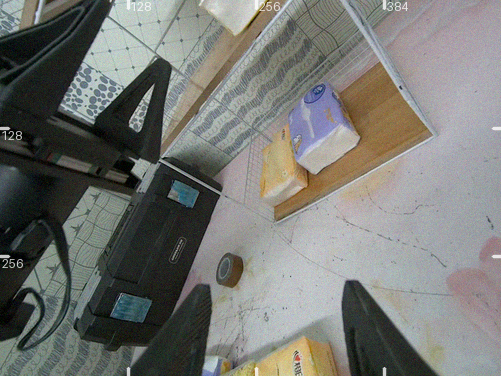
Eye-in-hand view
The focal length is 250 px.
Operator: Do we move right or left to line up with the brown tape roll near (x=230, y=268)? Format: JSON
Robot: {"result": "left"}
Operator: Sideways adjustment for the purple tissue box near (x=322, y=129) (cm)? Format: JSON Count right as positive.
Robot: {"right_cm": 7.2}
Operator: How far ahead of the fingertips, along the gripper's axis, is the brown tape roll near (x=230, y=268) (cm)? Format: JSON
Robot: {"result_cm": 27.2}
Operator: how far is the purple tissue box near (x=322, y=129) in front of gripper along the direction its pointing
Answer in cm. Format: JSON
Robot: {"result_cm": 30.0}
